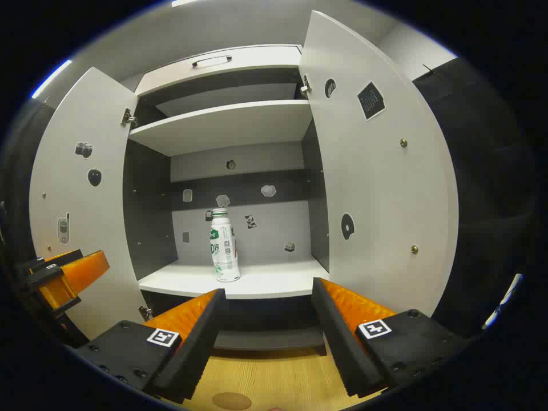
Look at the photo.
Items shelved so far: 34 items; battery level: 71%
1. What distance is the surface at x=319, y=343 from the camera at?
12.7 inches
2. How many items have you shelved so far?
I have shelved 34 items so far.
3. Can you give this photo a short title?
Reaching Toward an Open Cabinet
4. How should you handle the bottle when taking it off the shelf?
Grip it gently around the middle and keep it upright as you lift it out.
5. Depth of the bottle at x=225, y=245 from the viewer?
15.7 inches
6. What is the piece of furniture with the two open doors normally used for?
Storing things
7. Which one is closer up, the surface at x=308, y=166 or the surface at x=325, y=97?
the surface at x=325, y=97
8. How much distance separates the camera from the surface at x=250, y=306?
19.1 inches
